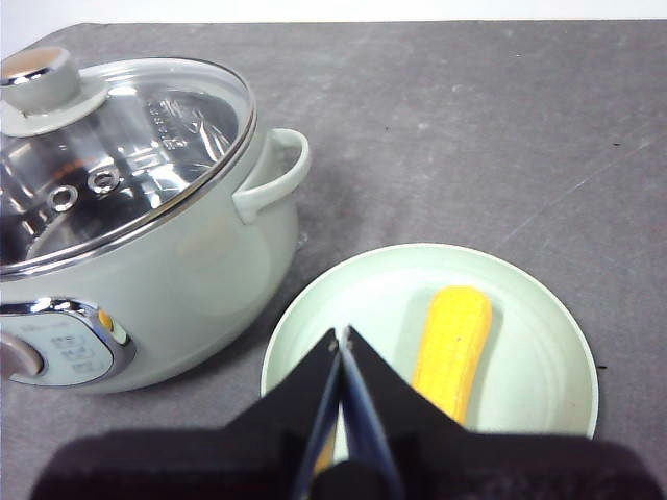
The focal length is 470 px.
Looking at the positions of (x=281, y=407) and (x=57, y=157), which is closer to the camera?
(x=281, y=407)

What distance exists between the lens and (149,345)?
10.85 inches

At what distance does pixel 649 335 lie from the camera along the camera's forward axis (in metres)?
0.30

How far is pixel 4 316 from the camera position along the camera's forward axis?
0.777 feet

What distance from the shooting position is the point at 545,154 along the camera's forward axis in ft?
1.44

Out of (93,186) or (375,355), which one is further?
(93,186)

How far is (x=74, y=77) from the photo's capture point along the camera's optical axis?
28.7 cm

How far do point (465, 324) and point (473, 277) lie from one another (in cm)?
6.3

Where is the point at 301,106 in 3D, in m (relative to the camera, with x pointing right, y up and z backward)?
(-0.049, 0.173, -0.574)

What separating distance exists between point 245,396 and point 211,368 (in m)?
0.04

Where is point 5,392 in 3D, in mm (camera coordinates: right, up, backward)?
(-249, -107, -348)

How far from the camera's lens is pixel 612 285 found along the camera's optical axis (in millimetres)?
331

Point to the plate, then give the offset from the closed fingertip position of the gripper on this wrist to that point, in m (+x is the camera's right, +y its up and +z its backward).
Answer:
(542, 365), offset (0.125, -0.046, -0.159)

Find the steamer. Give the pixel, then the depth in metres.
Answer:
[189, 271], 0.266 metres

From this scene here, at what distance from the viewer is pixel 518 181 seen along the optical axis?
419 mm

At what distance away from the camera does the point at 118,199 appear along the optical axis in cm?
38.9

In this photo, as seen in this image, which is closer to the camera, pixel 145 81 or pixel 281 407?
pixel 281 407

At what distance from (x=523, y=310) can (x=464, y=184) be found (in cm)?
15.2

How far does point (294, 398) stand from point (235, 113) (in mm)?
284
